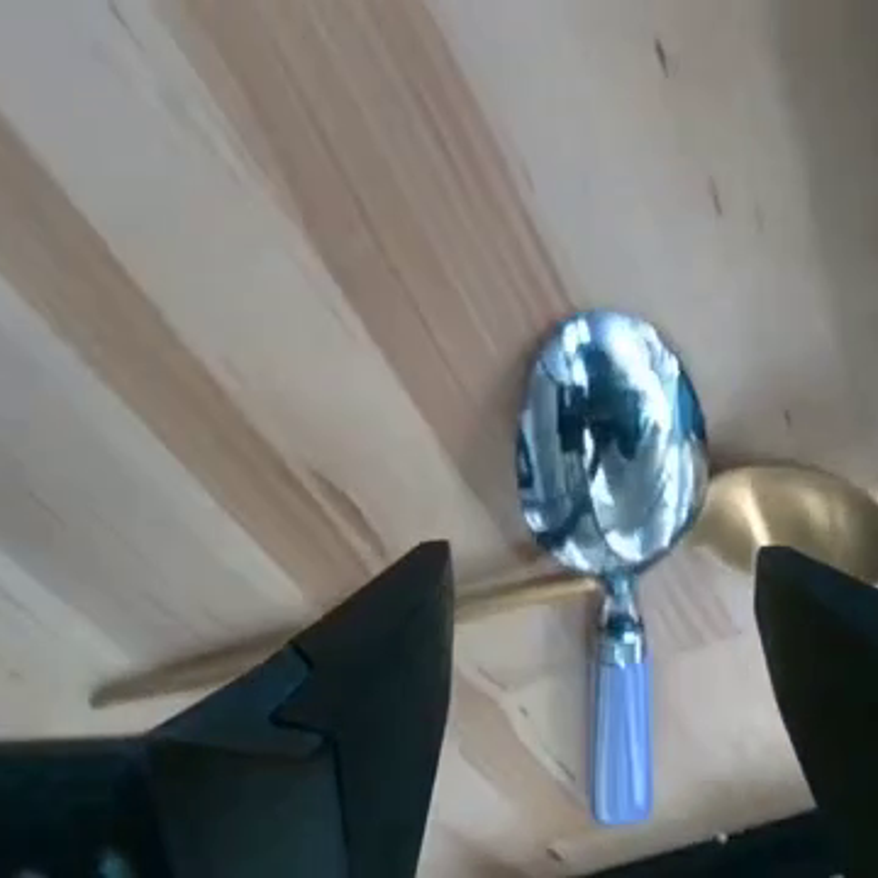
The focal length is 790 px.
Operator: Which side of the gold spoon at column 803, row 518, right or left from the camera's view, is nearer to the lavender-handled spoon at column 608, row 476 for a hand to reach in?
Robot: left
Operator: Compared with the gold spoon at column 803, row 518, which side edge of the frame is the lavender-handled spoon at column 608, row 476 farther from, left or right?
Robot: right
